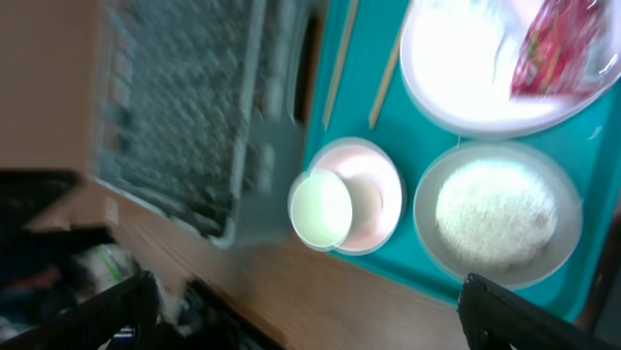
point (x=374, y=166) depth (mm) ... 342
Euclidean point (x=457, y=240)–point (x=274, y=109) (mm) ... 255
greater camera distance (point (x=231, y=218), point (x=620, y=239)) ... point (x=231, y=218)
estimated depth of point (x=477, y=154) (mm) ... 289
